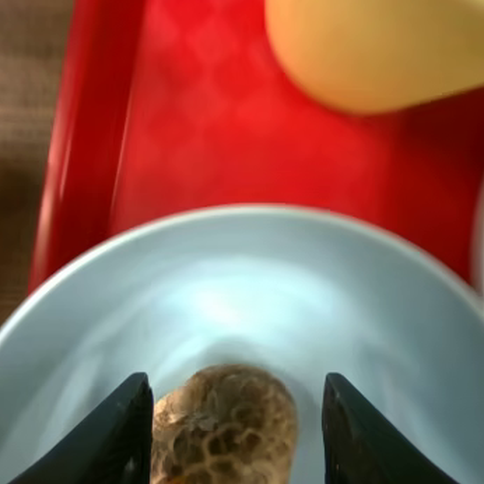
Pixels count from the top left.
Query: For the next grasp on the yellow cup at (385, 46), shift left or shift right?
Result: right
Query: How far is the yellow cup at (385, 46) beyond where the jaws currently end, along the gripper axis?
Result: 1.4 cm
